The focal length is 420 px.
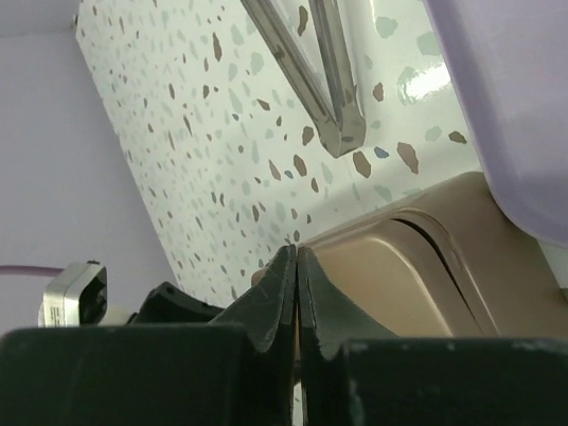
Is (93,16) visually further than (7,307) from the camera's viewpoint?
No

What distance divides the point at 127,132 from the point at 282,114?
0.470m

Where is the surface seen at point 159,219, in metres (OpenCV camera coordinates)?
(-0.221, 0.012, 0.750)

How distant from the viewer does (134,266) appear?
0.827m

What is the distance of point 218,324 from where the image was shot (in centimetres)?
3.6

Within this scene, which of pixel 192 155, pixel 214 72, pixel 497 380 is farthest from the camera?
pixel 192 155

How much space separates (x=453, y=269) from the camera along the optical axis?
0.549 ft

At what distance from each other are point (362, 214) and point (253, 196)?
15.4 cm

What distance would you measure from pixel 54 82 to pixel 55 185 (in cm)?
20.0

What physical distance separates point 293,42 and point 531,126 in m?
0.163

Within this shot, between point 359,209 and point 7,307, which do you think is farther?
point 7,307

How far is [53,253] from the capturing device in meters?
0.764

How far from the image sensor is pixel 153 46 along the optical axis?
1.617 feet

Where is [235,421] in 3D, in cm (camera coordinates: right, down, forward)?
(-0.4, 1.9, 3.8)

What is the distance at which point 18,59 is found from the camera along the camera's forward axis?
30.50 inches

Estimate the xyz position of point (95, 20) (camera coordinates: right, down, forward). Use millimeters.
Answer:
(-288, -295, 640)

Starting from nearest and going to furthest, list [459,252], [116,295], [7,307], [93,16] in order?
[459,252], [93,16], [7,307], [116,295]

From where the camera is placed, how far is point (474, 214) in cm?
18.3

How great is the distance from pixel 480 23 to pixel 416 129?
0.065 metres

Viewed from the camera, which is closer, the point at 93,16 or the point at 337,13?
the point at 337,13

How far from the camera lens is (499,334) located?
0.033m

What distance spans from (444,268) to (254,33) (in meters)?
0.240

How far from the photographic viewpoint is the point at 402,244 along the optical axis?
16.9 cm
